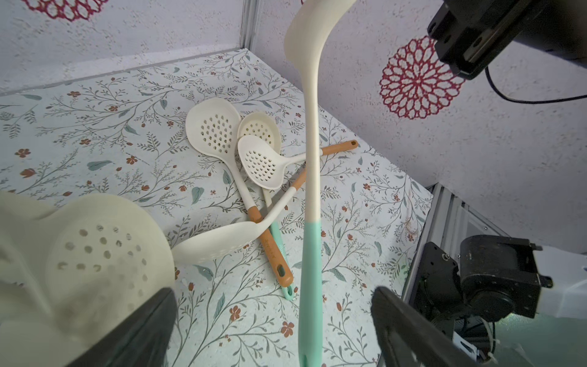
Looking down the gripper's axis, the fingertips are behind the teal handle @ (274, 228) by 21 centimetres.
For the fingers to line up with the teal handle @ (274, 228), the hand should shift 1 centimetre left.
